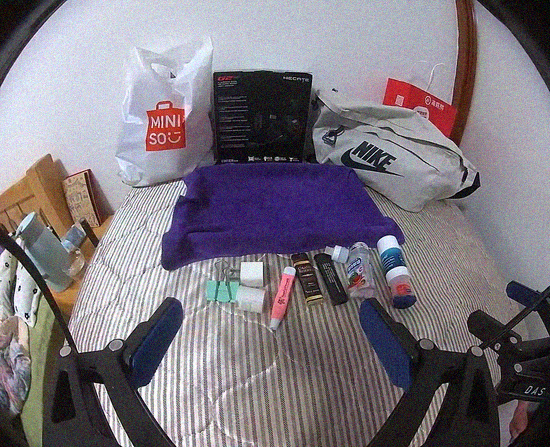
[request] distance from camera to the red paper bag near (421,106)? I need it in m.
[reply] 0.358 meters
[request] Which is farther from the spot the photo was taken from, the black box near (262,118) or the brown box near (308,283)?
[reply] The black box
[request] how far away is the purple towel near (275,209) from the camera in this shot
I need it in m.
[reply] 0.365 meters
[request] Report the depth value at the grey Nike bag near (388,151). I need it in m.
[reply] 0.357 meters
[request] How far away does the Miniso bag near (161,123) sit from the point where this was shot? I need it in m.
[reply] 0.318 meters
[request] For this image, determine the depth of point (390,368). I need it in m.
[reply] 0.067 meters
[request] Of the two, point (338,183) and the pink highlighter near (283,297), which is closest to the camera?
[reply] The pink highlighter near (283,297)
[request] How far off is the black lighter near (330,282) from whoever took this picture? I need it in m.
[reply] 0.259 meters
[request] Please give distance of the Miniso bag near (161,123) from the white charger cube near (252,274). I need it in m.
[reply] 0.327 meters
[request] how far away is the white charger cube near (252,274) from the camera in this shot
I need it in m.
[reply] 0.251 meters
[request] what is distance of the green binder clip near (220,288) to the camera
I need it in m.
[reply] 0.246 meters
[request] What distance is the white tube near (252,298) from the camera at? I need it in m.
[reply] 0.226 meters
